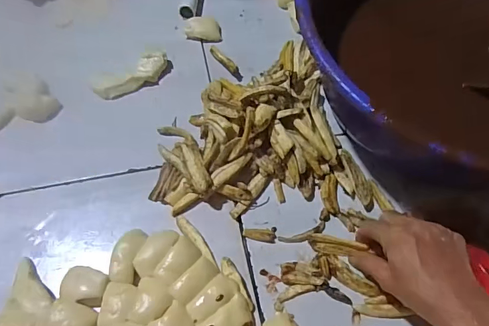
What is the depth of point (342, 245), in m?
0.426
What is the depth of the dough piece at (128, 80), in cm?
53.0
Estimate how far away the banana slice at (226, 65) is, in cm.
55.7
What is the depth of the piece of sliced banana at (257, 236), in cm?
43.9
